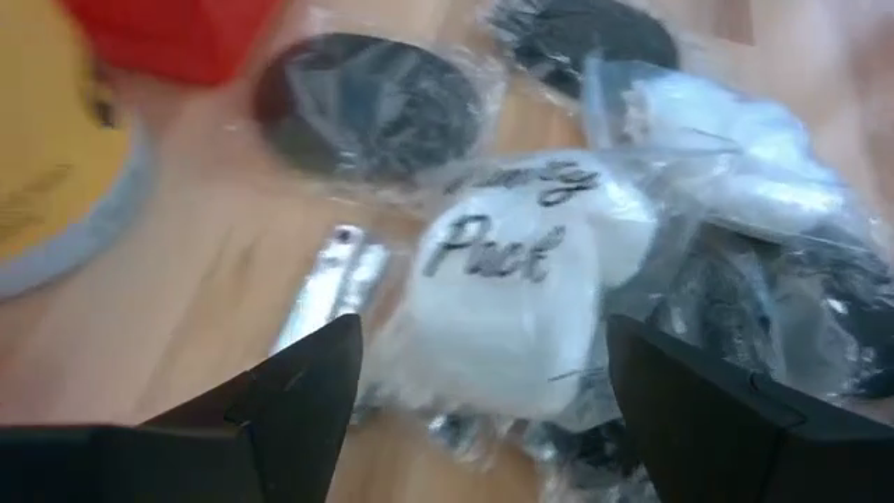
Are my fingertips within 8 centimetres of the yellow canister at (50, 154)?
No
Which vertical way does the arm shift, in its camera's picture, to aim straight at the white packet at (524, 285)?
Up
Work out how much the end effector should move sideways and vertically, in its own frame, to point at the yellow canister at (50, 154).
12.8 centimetres left, 3.9 centimetres up
